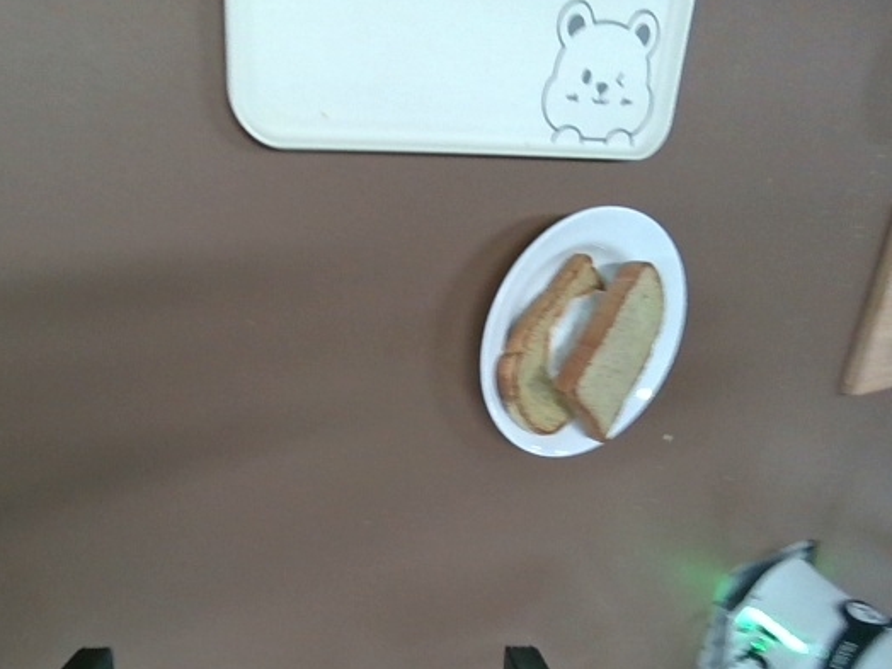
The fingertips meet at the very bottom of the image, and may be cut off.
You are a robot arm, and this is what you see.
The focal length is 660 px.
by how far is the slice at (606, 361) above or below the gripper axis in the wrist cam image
Up 6.9 centimetres

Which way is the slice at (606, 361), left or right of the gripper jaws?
Right

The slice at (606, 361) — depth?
53.5 centimetres

